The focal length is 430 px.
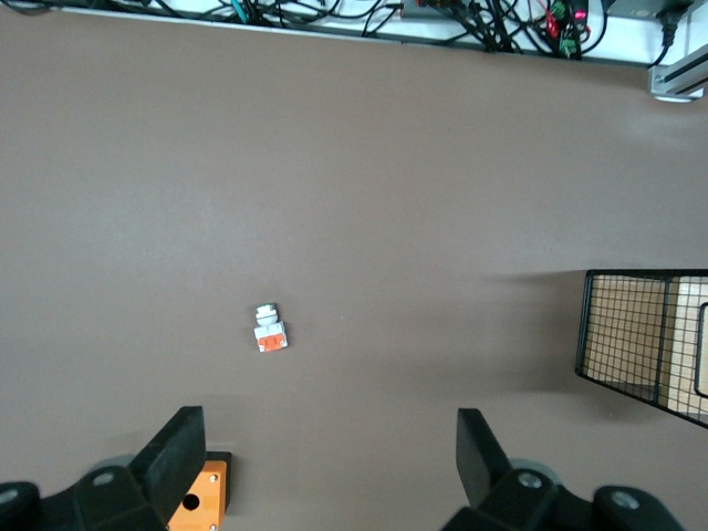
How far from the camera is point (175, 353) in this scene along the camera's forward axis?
59.5 centimetres

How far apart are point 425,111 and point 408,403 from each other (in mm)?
422

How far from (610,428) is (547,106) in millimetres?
489

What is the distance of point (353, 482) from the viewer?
0.612 metres

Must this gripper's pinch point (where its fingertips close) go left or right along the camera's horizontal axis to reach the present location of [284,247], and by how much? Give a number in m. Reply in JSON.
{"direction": "left", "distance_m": 0.092}

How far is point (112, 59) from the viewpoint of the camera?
23.18 inches

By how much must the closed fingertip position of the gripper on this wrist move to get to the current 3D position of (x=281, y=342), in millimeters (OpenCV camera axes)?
(-92, 35, 416)

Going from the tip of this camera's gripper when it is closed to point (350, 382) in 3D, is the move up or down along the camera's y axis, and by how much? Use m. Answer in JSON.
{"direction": "down", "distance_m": 0.097}

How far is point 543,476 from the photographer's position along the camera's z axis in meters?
0.106

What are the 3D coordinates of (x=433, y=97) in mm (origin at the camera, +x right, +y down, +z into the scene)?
(109, -250, 619)

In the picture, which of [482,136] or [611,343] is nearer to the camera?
[611,343]

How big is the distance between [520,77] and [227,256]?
0.499m

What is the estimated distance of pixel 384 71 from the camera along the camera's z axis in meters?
0.614

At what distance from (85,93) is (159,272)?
0.876 ft

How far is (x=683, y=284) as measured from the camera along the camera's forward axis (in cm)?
46.8

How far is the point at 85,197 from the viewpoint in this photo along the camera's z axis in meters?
0.586

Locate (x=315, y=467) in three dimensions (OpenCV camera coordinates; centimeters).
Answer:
(-5.9, 28.1, 60.8)

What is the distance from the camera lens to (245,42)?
601mm

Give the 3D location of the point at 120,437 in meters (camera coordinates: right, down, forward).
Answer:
(-0.330, 0.232, 0.590)

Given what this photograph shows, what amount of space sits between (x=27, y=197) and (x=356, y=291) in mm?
470

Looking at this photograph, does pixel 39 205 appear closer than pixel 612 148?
Yes

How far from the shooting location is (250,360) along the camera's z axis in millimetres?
602

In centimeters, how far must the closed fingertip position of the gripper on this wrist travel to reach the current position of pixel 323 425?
47.4

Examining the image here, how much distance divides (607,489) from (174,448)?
11.7 cm
